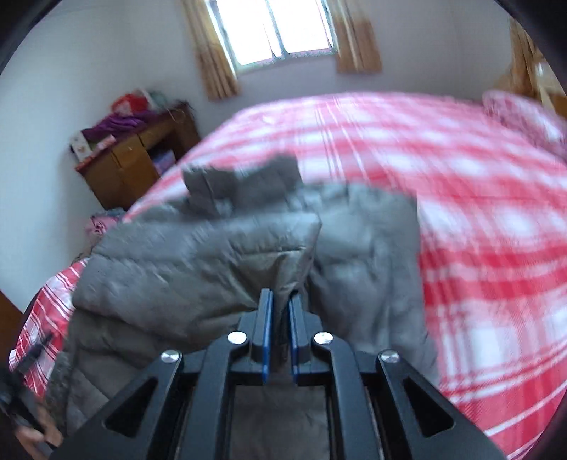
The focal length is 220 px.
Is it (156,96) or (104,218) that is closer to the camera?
(104,218)

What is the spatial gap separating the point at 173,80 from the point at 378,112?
2062 mm

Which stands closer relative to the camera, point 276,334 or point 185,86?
point 276,334

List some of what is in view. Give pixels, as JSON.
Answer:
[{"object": "jacket", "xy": [198, 255]}]

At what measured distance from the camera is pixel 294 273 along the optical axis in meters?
0.12

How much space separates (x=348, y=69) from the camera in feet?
4.29

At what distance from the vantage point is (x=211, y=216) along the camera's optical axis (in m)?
0.31

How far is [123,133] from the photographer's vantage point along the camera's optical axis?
1.13m

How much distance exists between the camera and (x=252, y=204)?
30.0cm

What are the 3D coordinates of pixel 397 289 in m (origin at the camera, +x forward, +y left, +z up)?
(0.143, -0.090, -0.038)

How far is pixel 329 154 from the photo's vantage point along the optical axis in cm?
41.2

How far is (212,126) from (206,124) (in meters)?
0.07

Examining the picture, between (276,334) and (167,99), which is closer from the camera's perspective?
(276,334)

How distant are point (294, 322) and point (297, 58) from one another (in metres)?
2.07

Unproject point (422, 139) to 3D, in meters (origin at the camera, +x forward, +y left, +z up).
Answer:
(0.394, -0.350, 0.245)

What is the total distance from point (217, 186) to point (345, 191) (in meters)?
0.19

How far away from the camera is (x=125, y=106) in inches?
51.55

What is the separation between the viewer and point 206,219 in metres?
0.32
